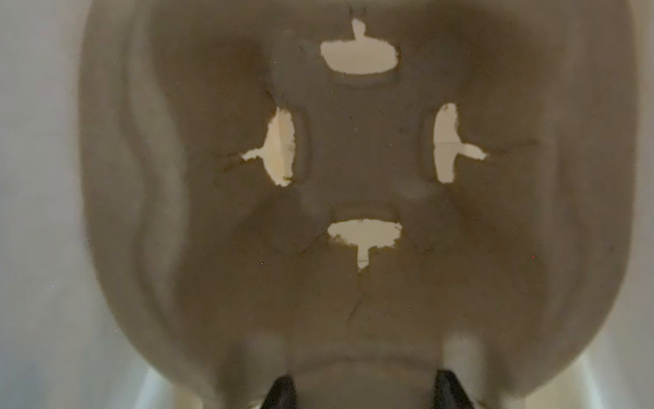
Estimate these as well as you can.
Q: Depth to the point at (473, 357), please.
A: 9.4cm.
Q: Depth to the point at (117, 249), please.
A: 9.2cm.
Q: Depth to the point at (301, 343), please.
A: 9.9cm.
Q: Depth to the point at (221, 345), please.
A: 9.9cm.
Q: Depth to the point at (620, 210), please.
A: 7.8cm.
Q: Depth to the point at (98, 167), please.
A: 8.7cm.
